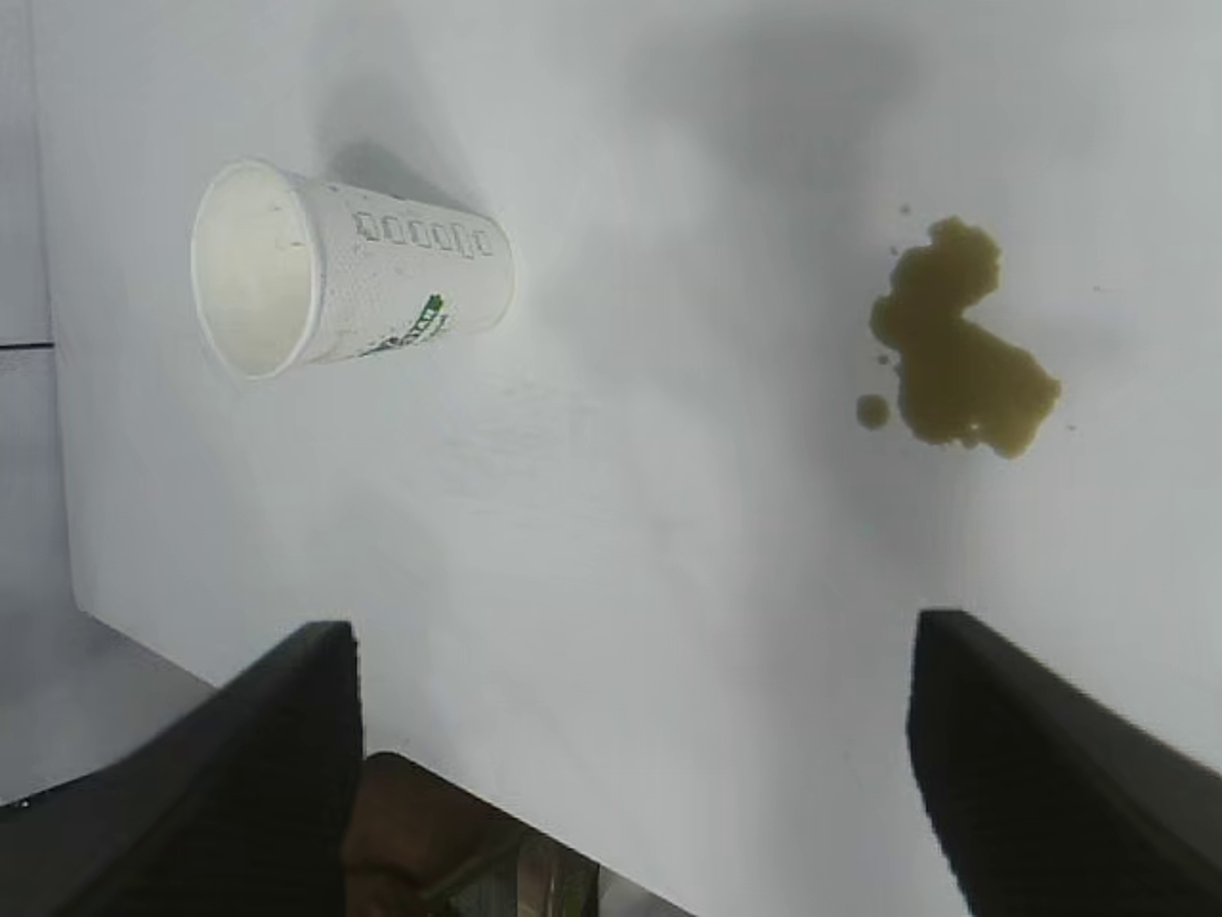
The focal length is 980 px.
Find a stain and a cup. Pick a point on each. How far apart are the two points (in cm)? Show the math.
Stain: at (974, 390), depth ≈ 30.5 cm
Cup: at (337, 304), depth ≈ 31.6 cm
Offset across the image ≈ 20.3 cm
Depth offset = 31.6 - 30.5 = 1.1 cm
Straight-line distance = √(offset across the image² + depth offset²) = √(20.3² + 1.1²) = 20.3 cm
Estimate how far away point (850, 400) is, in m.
0.330
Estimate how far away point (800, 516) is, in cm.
34.7
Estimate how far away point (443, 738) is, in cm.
47.9
